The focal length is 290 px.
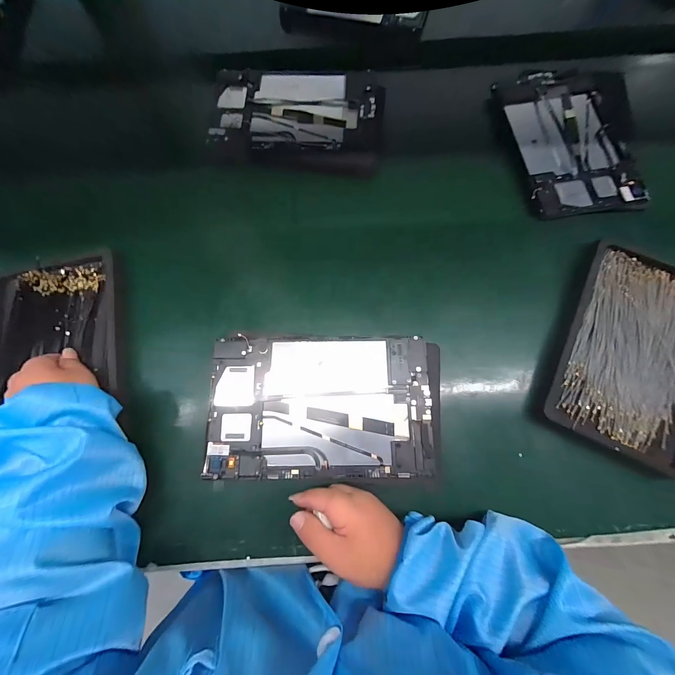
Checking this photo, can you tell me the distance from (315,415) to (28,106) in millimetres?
778

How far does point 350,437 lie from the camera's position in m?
0.314

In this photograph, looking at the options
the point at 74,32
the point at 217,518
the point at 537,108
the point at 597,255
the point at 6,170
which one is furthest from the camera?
the point at 74,32

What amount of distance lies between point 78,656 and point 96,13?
3.582ft

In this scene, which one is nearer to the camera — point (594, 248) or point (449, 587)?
point (449, 587)

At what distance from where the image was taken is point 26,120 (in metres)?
0.546

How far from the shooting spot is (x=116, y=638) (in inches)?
8.14

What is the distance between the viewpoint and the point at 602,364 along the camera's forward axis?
33.3 cm

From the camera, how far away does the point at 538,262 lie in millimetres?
372

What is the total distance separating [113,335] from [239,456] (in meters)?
0.216

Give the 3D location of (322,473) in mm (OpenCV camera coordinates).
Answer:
(-15, 140, 305)

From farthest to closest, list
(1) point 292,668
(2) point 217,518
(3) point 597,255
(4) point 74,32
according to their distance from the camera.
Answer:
1. (4) point 74,32
2. (3) point 597,255
3. (2) point 217,518
4. (1) point 292,668

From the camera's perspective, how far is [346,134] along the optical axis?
1.380 feet

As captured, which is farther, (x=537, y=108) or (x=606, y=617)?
(x=537, y=108)

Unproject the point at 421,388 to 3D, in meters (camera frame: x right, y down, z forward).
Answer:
(0.092, 0.056, 0.323)

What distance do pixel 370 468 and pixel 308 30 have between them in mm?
757

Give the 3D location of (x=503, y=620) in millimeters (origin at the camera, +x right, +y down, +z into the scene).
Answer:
(123, 210, 218)

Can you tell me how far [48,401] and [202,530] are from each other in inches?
7.68

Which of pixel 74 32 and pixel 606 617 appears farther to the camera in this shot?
pixel 74 32

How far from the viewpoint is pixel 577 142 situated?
0.421m

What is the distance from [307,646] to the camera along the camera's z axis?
0.205 metres

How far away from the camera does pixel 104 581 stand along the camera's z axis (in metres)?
0.229

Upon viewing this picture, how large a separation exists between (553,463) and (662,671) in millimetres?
156
